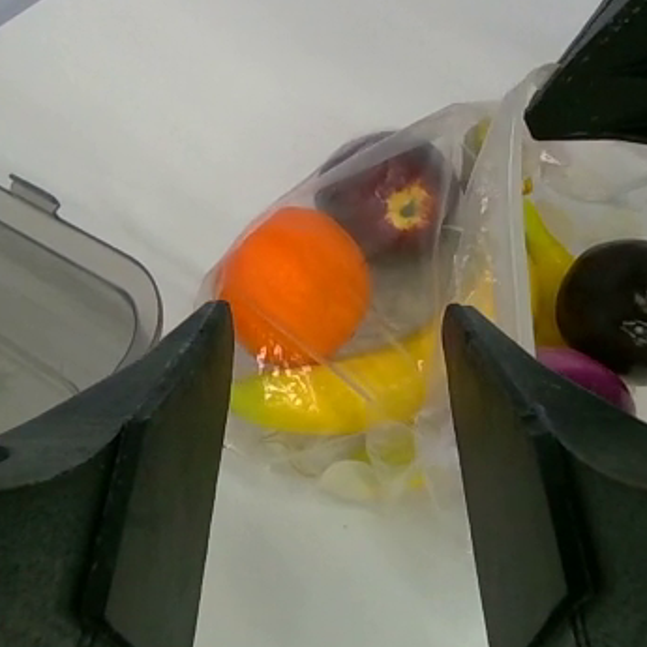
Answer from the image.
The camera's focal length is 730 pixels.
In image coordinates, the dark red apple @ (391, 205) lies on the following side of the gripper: right.
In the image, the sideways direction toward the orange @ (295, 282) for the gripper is left.
